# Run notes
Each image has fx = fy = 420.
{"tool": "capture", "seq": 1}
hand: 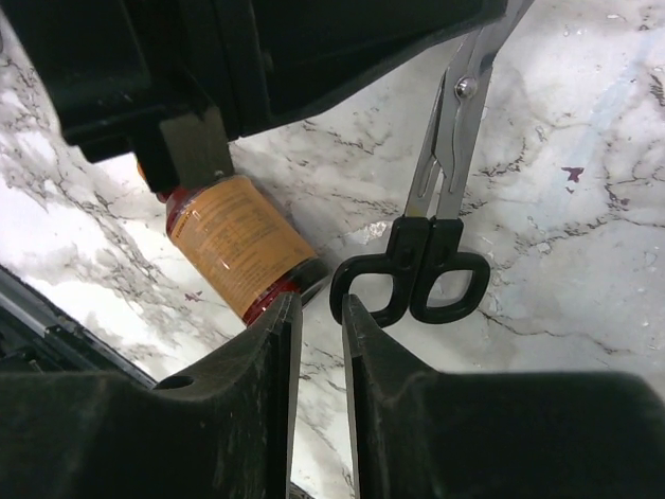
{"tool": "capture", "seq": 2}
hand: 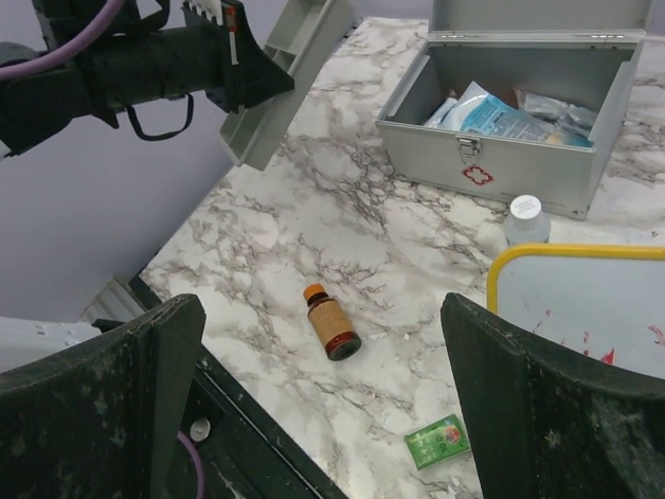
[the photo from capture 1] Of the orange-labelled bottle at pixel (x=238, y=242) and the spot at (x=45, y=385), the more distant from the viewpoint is the orange-labelled bottle at pixel (x=238, y=242).
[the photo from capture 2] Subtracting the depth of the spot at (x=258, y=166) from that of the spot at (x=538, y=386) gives -44 cm.
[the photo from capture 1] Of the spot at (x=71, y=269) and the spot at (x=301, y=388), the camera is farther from the spot at (x=71, y=269).
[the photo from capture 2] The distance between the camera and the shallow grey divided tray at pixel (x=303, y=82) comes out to 48 cm.
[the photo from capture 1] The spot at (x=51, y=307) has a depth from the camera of 32 cm.
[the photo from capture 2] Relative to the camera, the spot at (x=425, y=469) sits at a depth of 42 cm.
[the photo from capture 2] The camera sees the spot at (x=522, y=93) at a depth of 55 cm.
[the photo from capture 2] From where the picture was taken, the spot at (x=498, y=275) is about 25 cm away.
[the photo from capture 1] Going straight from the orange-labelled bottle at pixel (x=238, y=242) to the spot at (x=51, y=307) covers 24 cm.
